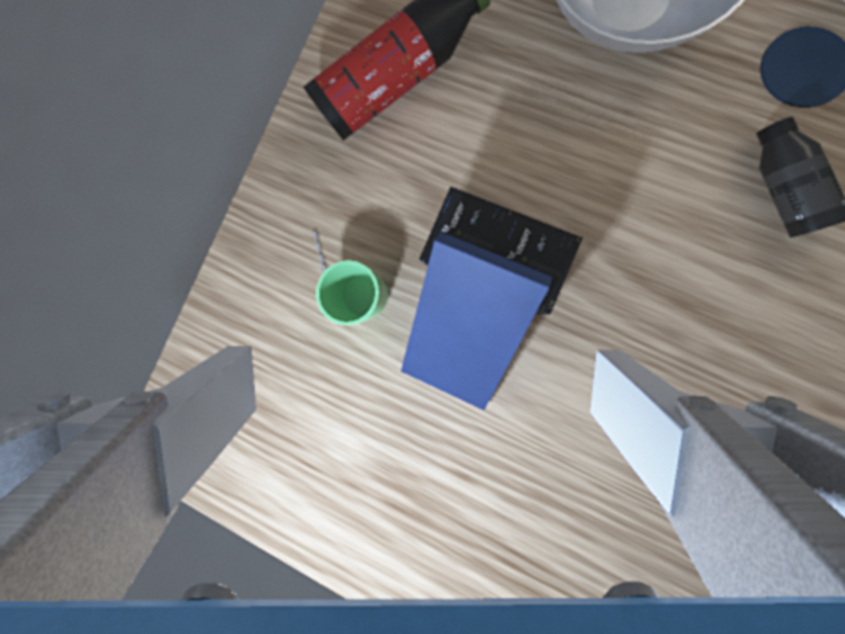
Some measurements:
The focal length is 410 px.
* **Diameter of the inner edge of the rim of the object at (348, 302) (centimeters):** 5.8
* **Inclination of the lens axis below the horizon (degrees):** 81
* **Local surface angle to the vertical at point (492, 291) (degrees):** 49
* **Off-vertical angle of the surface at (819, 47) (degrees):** 90
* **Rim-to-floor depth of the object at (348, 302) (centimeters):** 5.6
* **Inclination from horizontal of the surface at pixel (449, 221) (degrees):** 0
